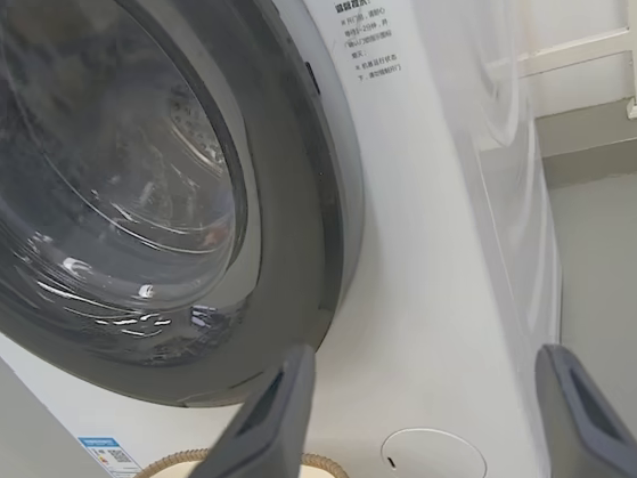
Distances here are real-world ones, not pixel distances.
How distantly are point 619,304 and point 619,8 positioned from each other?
0.58 metres

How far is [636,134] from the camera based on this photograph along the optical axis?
989 mm

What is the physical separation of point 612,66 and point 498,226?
834 millimetres

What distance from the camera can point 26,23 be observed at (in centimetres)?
47.6

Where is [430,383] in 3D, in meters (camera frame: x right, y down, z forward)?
(0.095, 0.124, 0.467)

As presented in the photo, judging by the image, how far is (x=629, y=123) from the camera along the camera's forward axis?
1.03m

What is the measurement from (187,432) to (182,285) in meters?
0.21

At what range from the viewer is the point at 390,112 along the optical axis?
0.35 metres

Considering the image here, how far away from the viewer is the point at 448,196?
1.207ft

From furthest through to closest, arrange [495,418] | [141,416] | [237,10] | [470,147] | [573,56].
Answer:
1. [573,56]
2. [141,416]
3. [495,418]
4. [470,147]
5. [237,10]

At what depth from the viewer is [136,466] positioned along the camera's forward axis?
0.73 metres

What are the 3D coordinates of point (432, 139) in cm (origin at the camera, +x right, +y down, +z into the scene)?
(7.2, -6.2, 35.1)

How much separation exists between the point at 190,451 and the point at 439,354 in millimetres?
309

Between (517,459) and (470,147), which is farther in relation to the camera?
(517,459)

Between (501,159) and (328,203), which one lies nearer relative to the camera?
(328,203)

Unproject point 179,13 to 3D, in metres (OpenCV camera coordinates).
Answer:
(-0.075, -0.124, 0.331)

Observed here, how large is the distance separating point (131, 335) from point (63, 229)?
5.03 inches

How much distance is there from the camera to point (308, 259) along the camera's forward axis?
1.269 feet

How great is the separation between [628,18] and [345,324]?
0.86 meters

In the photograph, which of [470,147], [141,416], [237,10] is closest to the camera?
[237,10]

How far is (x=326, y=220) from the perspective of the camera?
1.185ft

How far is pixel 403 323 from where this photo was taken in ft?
1.45

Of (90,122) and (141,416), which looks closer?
(90,122)
